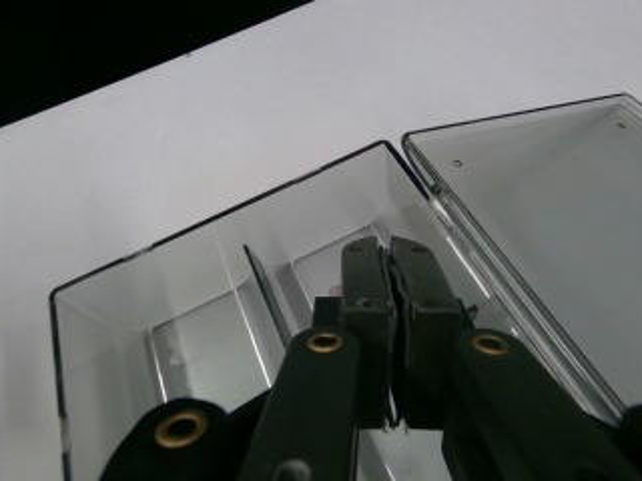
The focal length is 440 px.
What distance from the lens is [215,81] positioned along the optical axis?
0.861 feet

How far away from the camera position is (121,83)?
27.7 cm

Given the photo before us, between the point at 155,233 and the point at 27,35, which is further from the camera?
the point at 27,35

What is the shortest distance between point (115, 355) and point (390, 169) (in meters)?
0.119

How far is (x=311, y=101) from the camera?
0.239 meters

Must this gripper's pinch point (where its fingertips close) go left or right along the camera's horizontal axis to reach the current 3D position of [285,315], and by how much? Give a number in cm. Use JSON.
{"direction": "left", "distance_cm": 2.7}

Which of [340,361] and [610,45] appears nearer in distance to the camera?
[340,361]

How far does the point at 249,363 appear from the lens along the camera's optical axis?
0.165 meters

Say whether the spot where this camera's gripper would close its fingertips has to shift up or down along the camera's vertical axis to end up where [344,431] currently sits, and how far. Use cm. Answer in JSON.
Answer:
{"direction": "down", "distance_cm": 1.6}

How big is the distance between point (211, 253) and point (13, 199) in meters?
0.150

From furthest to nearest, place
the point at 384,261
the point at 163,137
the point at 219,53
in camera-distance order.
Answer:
the point at 219,53
the point at 163,137
the point at 384,261

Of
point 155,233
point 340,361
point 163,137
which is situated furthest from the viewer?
point 163,137

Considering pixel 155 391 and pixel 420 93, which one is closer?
pixel 155 391

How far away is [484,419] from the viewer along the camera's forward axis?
56 mm

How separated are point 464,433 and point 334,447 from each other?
0.026 m

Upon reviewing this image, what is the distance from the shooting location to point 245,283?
0.598ft

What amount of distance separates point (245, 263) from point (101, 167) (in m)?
0.121

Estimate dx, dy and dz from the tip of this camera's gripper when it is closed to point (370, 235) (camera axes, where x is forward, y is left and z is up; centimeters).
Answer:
(7.4, -0.8, 0.9)

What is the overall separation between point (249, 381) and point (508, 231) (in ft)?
0.384

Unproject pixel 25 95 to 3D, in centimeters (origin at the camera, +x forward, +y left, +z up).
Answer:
(29.4, 19.5, 9.6)

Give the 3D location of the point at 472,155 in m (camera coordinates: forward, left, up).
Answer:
(0.178, -0.063, 0.035)

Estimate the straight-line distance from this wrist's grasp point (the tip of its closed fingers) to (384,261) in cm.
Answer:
1.8

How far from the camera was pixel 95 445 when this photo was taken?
12.4cm

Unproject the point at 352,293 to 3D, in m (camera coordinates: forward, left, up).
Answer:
(0.080, -0.006, -0.010)

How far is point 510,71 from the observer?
22.4 cm

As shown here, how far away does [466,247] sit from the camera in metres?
0.126

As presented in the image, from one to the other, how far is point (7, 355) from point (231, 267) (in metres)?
0.107
